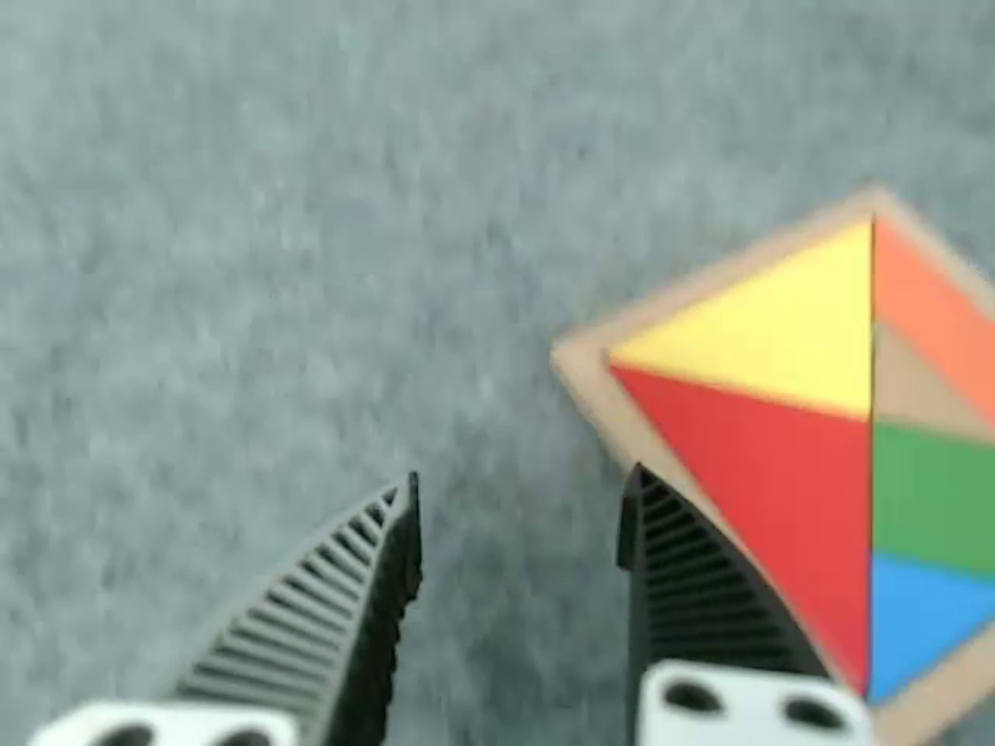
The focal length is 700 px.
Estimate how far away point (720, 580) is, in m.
0.094
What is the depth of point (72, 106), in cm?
21.0
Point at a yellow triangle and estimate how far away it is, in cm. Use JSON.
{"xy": [785, 334], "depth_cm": 17.8}
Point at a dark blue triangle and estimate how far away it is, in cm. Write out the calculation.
Location: (927, 606)
Endpoints: (871, 627), (980, 629)
Span in pixels = sqrt((980 - 871)**2 + (629 - 627)**2) = 109 px
True span ~ 2.4 cm
Depth = focal length * true span / span in pixels = 700 * 2.4 / 109 = 15.4 cm
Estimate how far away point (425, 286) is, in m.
0.191
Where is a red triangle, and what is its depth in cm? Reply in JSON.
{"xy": [785, 470], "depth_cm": 16.4}
